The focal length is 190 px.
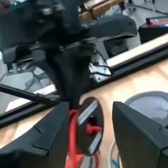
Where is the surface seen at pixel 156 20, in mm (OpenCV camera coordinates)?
(782, -689, 2096)

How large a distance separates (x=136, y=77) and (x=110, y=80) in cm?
8.1

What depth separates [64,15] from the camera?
8.39 inches

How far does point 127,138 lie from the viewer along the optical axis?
8.9 centimetres

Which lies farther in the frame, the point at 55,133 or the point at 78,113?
the point at 78,113

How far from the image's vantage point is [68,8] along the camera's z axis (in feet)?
0.722

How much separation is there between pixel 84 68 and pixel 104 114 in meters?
0.276

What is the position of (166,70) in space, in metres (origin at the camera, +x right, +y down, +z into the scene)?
(0.232, -0.039, 0.553)

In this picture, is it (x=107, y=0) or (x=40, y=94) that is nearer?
(x=40, y=94)

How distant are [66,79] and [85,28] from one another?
0.219 ft

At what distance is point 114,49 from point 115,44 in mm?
67

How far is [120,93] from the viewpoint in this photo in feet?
1.808

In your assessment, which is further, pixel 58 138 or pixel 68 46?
pixel 68 46

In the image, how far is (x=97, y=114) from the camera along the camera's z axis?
226 mm

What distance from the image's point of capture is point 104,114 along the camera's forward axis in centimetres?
50.2

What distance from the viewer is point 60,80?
0.243 m

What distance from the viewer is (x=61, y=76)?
0.243 meters
